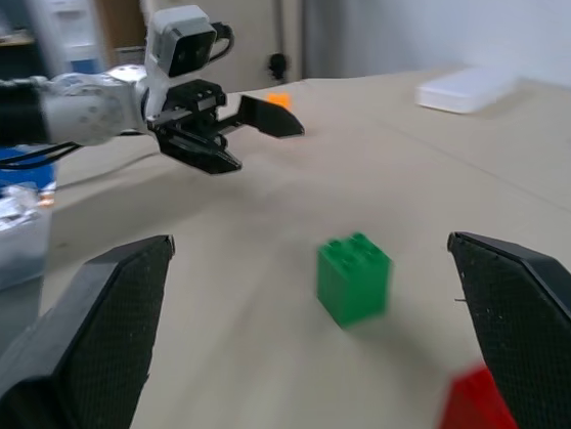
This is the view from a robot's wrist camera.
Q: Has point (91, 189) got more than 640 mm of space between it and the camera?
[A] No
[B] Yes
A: A
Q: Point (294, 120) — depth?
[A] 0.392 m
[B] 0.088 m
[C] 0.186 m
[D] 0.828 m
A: A
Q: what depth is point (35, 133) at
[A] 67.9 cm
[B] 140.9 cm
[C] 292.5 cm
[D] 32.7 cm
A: D
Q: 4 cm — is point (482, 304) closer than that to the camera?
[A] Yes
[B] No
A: B
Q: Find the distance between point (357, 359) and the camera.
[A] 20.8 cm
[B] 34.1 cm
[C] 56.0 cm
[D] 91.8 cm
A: A
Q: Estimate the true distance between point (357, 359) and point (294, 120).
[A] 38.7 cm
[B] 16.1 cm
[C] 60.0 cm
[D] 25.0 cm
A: D
